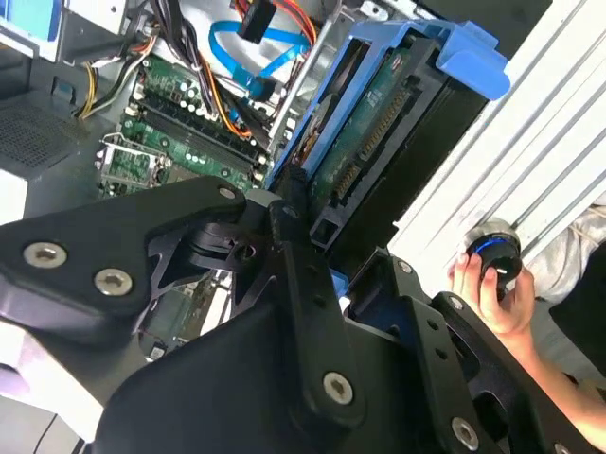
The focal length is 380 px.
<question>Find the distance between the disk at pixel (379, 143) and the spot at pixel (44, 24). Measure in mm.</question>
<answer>Just about 236 mm.</answer>
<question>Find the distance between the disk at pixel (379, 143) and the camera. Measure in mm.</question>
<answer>I'd say 114 mm.</answer>
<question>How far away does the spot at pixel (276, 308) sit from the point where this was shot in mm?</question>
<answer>Estimated at 82 mm.</answer>
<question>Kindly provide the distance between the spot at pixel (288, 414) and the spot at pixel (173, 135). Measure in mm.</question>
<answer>Roughly 397 mm.</answer>
